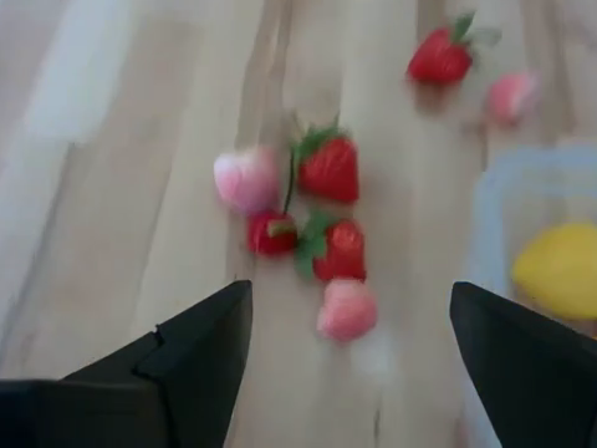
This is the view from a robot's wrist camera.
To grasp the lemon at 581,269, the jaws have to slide right.
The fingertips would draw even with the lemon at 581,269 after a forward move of 5.9 cm.
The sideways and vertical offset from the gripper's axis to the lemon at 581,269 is 10.4 cm right and 2.0 cm down.
